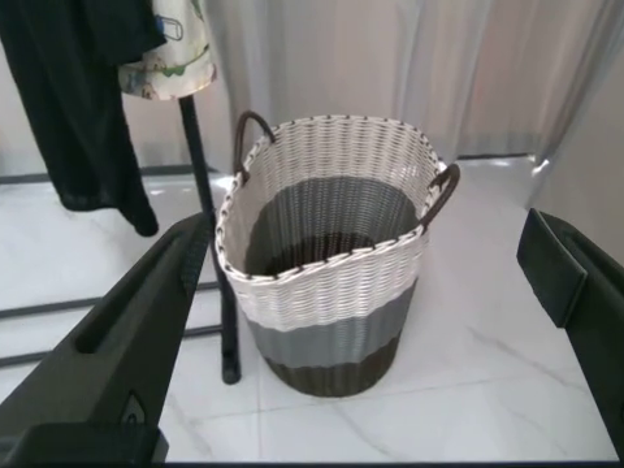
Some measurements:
I need to know which of the point at <462, 137> and the point at <321, 232> is farther from the camera. -> The point at <462, 137>
Which is closest to the camera between the point at <272, 190> and the point at <225, 157>? -> The point at <272, 190>
Determine the distance from the point at <462, 137> to the point at <341, 310>. Roughly is fine. -> Approximately 1.2 m
whats closer to the camera the point at <341, 310> or the point at <213, 141> -> The point at <341, 310>
How far off is the point at <303, 102> from whoever took this picture? Roughly is fine. -> Approximately 1.4 m
